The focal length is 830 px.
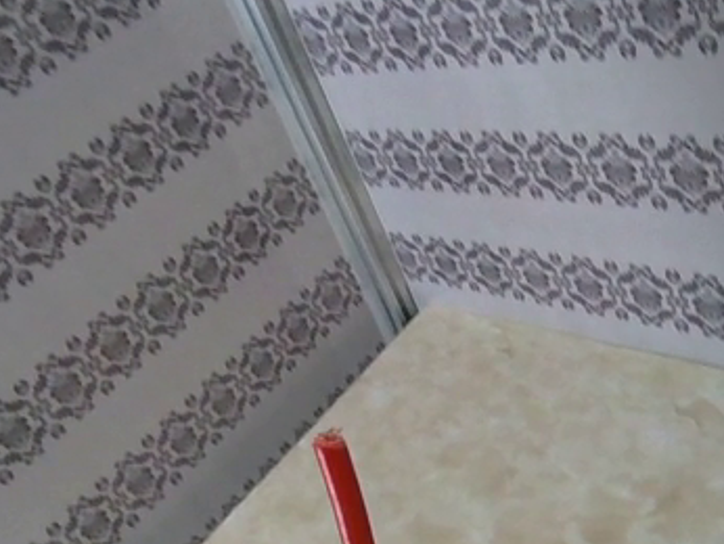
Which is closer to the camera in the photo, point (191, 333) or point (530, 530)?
point (530, 530)

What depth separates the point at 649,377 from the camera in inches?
30.05

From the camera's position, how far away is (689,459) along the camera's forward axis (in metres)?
0.673

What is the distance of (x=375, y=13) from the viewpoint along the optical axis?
29.51 inches

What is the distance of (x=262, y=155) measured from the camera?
2.831ft

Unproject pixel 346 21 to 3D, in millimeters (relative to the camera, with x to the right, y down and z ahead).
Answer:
(-15, -231, 780)

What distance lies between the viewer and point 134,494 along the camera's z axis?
0.809 metres

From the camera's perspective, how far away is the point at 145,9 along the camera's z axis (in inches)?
29.54

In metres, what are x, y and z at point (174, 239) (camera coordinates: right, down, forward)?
(-0.182, -0.031, 0.805)

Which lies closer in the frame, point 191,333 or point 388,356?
point 191,333

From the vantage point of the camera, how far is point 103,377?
77.0cm

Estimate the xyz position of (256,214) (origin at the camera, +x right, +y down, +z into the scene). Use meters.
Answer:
(-0.111, -0.059, 0.869)

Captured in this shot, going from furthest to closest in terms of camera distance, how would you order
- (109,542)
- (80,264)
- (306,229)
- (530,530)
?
(306,229)
(109,542)
(80,264)
(530,530)

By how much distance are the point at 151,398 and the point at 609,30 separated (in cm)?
53.1

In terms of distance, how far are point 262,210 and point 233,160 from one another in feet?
0.210

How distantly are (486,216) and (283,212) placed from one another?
0.719 feet

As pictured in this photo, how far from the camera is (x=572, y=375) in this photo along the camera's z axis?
802mm

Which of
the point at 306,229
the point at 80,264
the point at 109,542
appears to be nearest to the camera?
the point at 80,264

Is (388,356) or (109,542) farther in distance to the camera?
(388,356)

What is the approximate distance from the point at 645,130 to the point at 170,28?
0.431 meters

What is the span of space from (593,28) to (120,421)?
1.790 feet

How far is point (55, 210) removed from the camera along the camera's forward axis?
717 millimetres

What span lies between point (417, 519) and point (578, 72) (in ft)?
1.326
